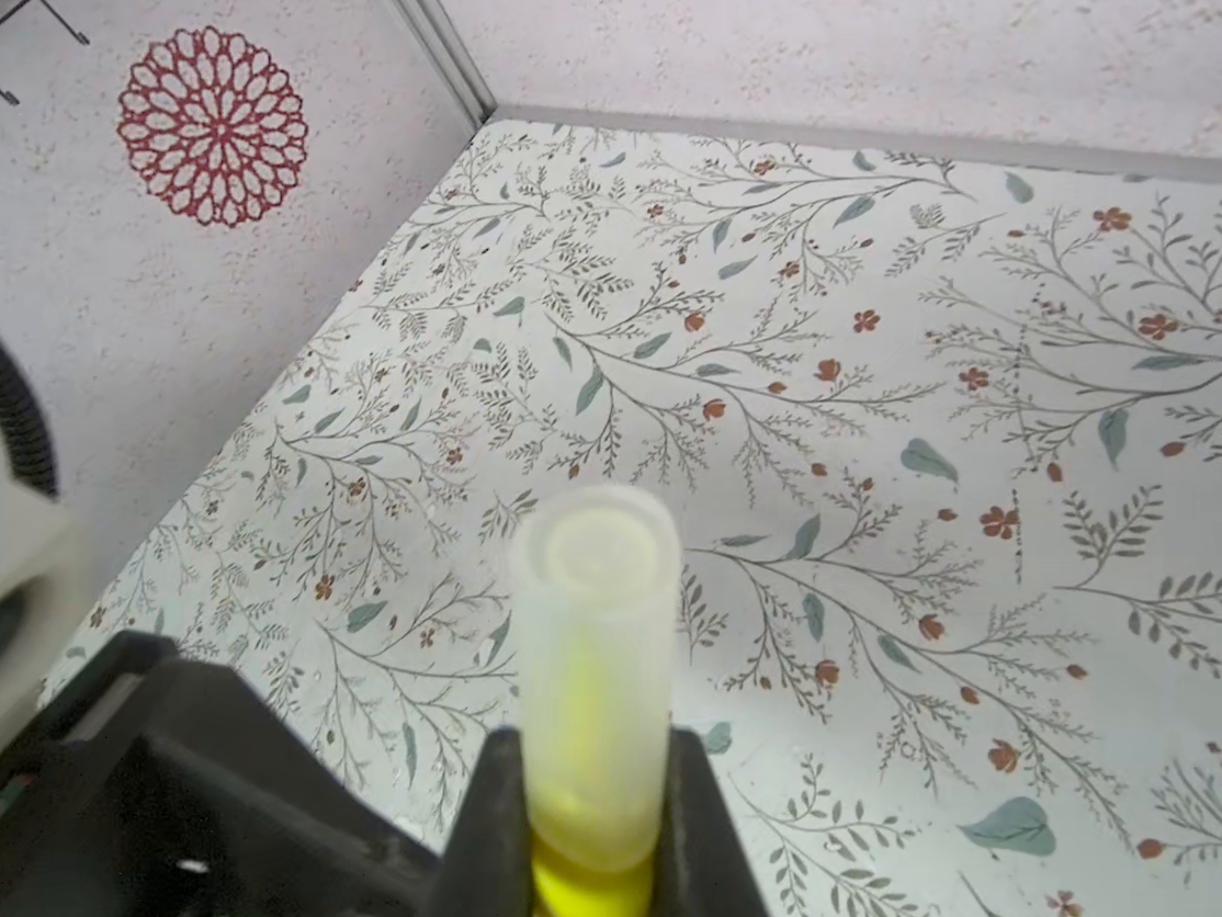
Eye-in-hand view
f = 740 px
Measured across, the whitish translucent pen cap comes to 1.4 centimeters.
The actual length of the whitish translucent pen cap is close to 3.6 centimeters.
The depth of the whitish translucent pen cap is 7.0 centimeters.
